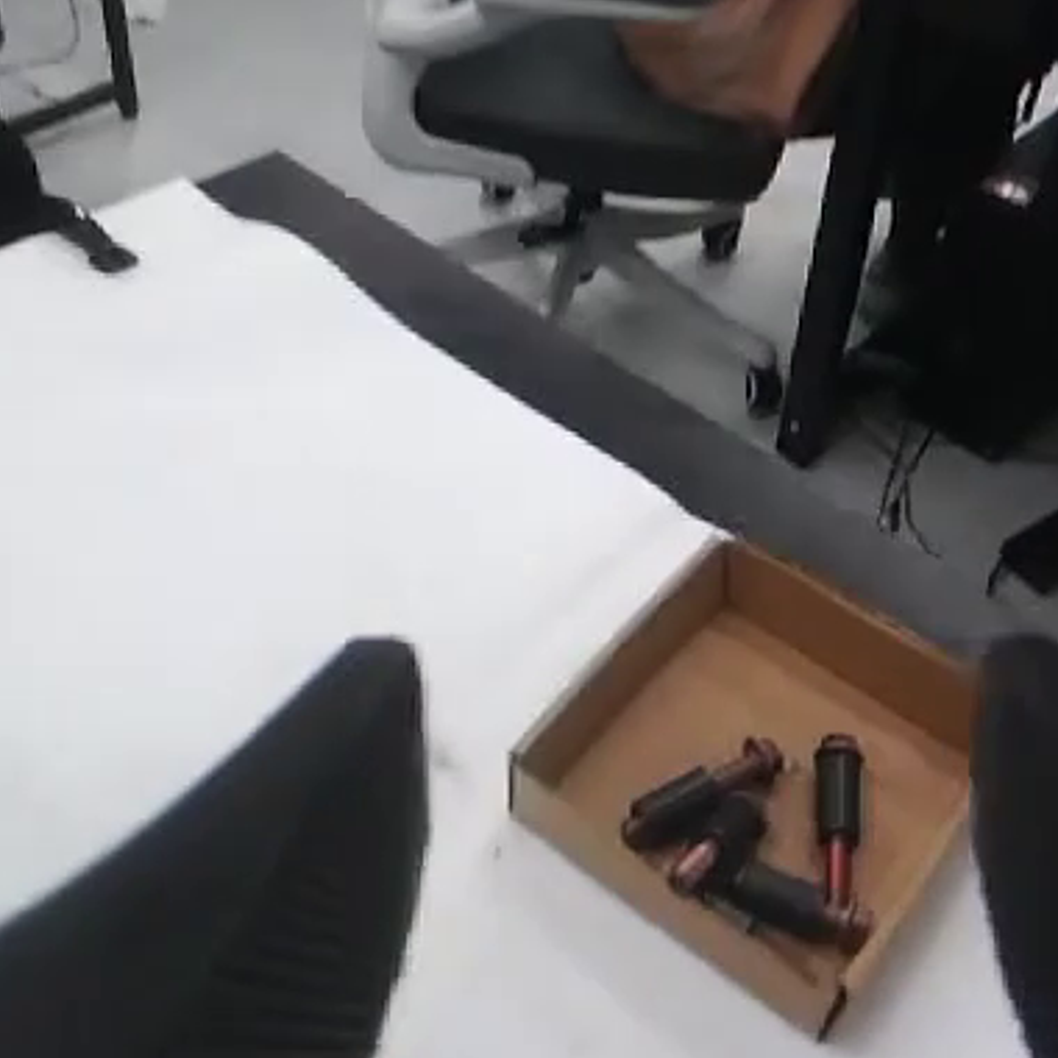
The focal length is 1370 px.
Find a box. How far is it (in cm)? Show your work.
Pixel: (747, 650)
Endpoints: (652, 923), (871, 613)
Span in pixels = √((871 − 652)² + (923 − 613)²) = 380 px
Real span ≈ 16.4 cm
Depth = focal length × real span / span in pixels = 1370 × 16.4 / 380 = 59.1 cm
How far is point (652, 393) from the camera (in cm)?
77.4
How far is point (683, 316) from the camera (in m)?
1.898
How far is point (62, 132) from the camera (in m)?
2.186
